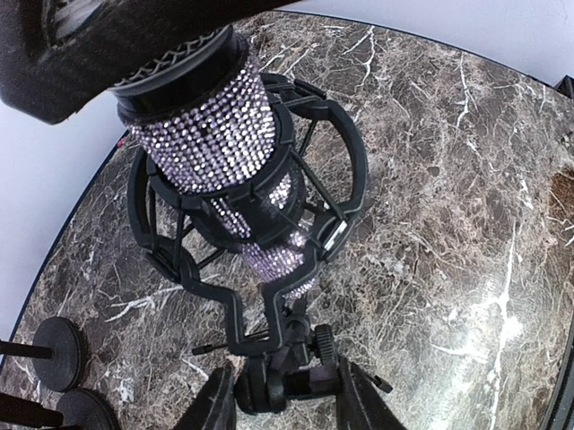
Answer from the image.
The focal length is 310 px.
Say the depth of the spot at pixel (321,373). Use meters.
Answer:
0.085m
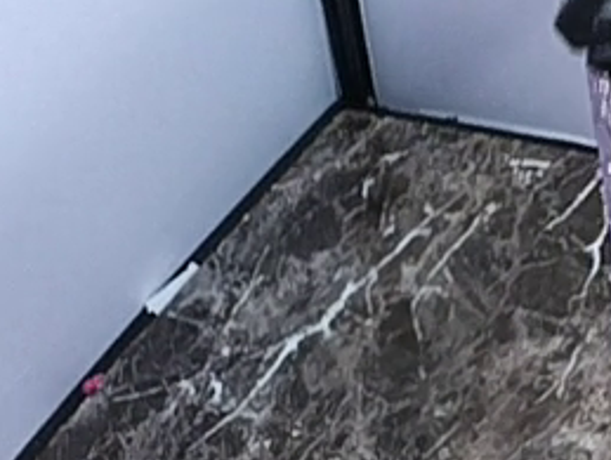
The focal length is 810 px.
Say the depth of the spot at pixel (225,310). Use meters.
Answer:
0.677m
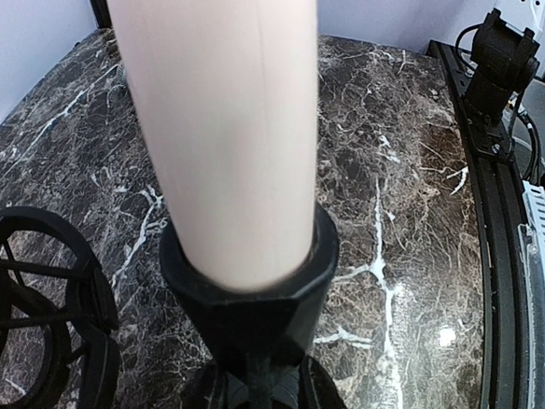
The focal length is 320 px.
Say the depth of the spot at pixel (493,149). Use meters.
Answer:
0.340m
